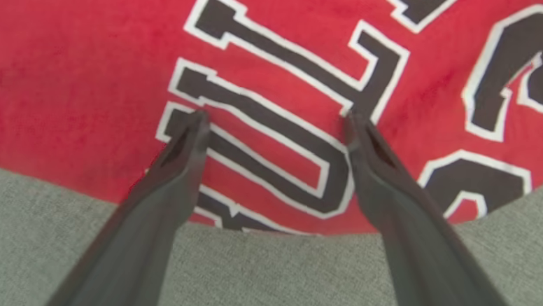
Could you estimate how far point column 361, row 280 is from the camera? Reply in plain English. -> Maybe 0.152 metres.
Guess how far point column 64, row 225 is from the lens. Reply in plain English. -> Close to 0.150 metres.
How do point column 448, row 22 and point column 68, row 236 compare, which is closer to the camera? Reply in plain English. -> Pretty sure it's point column 448, row 22.
the depth at point column 278, row 251? Reply in plain English. -> Depth: 0.151 metres.
